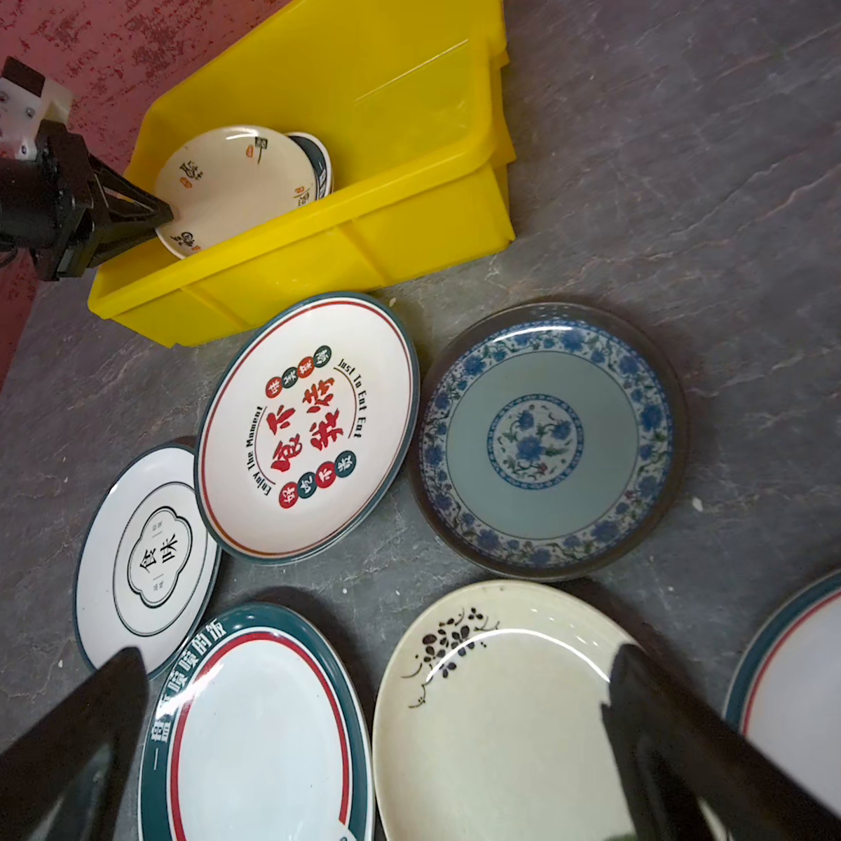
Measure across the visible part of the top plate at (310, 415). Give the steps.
True span ≈ 19.4 cm
Edge pixels: (239, 554), (377, 302)
Span in the image = √((377 - 239)² + (554 - 302)²) = 287 px
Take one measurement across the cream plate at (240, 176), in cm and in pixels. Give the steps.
True span ≈ 13.0 cm
Edge pixels: (171, 206), (301, 148)
Span in the image = √((301 - 171)² + (206 - 148)²) = 142 px
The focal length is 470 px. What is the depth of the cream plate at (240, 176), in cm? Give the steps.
Depth = focal length · true span / span in the image = 470 · 13.0 / 142 = 43.0 cm
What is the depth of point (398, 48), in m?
0.423
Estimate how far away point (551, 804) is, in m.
0.215
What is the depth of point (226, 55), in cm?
44.3
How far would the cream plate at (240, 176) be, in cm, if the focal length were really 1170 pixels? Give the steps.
Depth = focal length · true span / span in the image = 1170 · 13.0 / 142 = 107.1 cm
